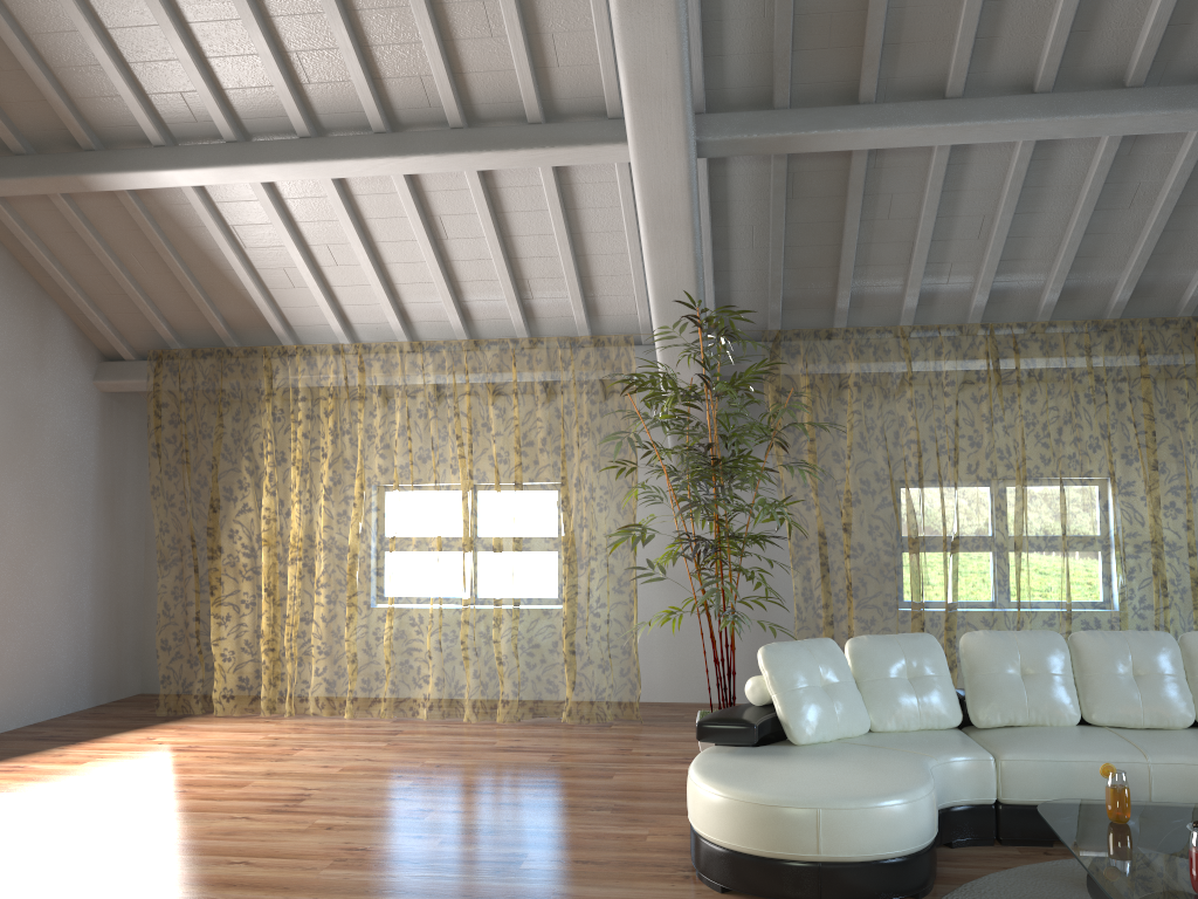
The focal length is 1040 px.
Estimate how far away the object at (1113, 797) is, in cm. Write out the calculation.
Edge pixels: (1111, 763), (1121, 823)
Real span ≈ 20.4 cm
Apparent span = √((1121 - 1111)² + (823 - 763)²) = 61 px
Depth = focal length · real span / apparent span = 1040 · 20.4 / 61 = 347.8 cm
